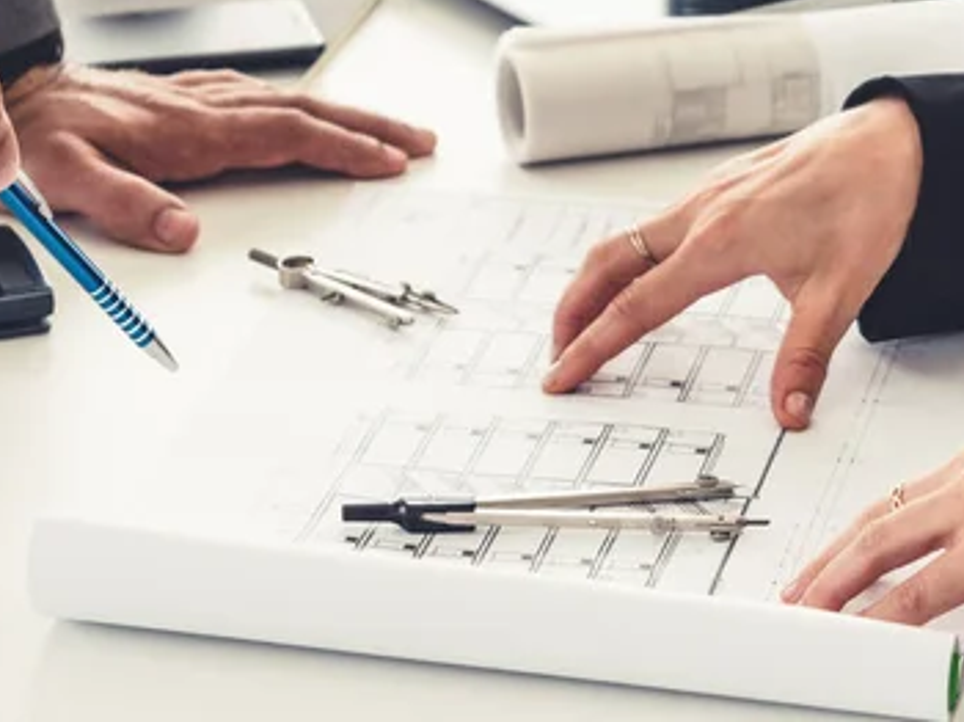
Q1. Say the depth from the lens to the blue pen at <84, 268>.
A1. About 152 cm

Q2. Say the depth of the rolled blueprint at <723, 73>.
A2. About 170 cm

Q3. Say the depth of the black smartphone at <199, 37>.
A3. About 180 cm

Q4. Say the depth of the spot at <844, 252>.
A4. About 155 cm

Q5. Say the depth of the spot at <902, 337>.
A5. About 156 cm

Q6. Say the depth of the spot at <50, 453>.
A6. About 150 cm

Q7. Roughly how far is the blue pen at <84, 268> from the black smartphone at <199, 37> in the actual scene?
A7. About 30 cm

